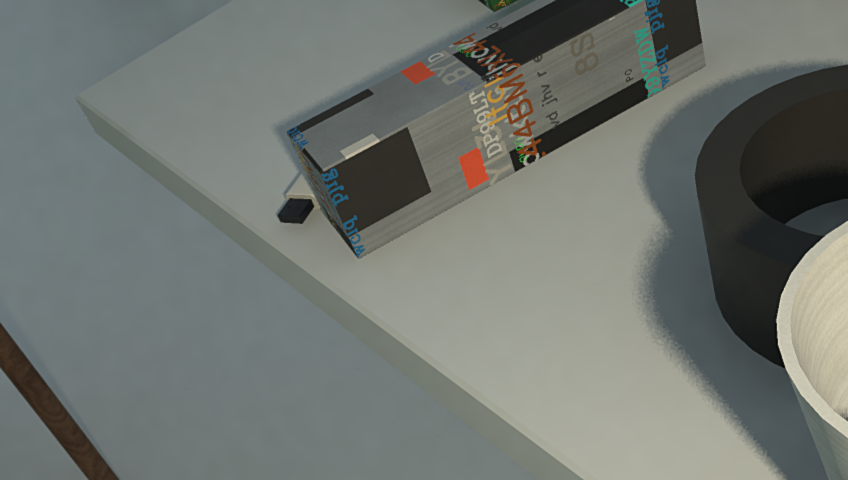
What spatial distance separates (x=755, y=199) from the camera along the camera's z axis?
0.37 metres

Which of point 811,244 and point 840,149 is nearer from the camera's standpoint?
point 811,244

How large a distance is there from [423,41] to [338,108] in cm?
13.6

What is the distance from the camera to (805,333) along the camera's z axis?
260mm

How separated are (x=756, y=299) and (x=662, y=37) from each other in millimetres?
166

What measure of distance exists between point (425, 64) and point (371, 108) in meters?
0.03

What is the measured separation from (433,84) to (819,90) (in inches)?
5.99

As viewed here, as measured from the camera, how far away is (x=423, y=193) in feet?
1.47

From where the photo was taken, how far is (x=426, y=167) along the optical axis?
0.44 metres

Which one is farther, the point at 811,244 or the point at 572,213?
the point at 572,213

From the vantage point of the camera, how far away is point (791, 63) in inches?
18.35

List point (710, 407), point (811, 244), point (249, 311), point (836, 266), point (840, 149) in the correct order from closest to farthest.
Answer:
point (836, 266) < point (811, 244) < point (710, 407) < point (840, 149) < point (249, 311)

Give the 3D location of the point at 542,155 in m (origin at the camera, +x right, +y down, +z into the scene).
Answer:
(0.051, -0.036, 0.466)

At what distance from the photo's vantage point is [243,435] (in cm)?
137.3

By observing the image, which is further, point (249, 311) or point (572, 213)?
point (249, 311)

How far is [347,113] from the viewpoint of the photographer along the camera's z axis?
44.9 centimetres

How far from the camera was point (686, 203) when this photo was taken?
41.8 cm

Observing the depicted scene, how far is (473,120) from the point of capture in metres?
0.44

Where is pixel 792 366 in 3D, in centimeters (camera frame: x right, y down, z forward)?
(8.1, 2.8, 24.0)

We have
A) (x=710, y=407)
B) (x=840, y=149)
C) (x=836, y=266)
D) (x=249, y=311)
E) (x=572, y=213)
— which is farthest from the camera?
(x=249, y=311)

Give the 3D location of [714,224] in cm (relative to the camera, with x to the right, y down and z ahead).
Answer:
(8.9, -0.5, 33.5)

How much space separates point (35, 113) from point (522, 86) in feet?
6.62

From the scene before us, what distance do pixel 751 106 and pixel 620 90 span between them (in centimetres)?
10.1
